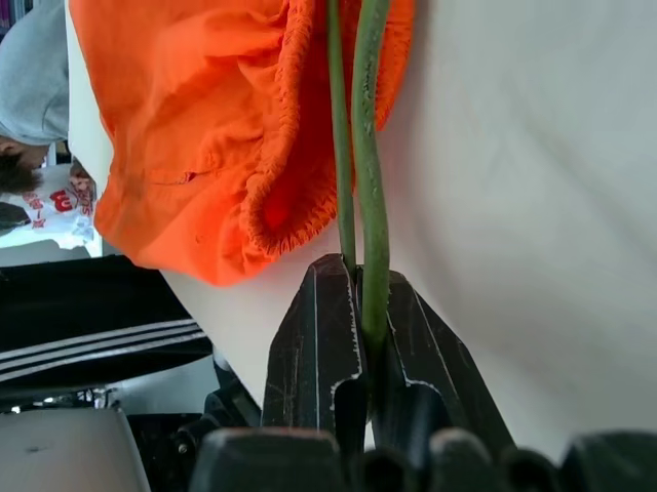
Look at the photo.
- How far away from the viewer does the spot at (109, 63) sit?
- about 26.4 cm
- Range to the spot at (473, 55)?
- about 10.5 cm
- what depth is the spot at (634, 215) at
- about 8.2 cm
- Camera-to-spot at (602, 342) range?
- about 8.8 cm
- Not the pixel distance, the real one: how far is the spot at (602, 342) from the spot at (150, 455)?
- about 33.3 cm
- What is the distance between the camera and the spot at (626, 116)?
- about 8.2 cm
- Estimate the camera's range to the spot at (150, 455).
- about 31.4 cm
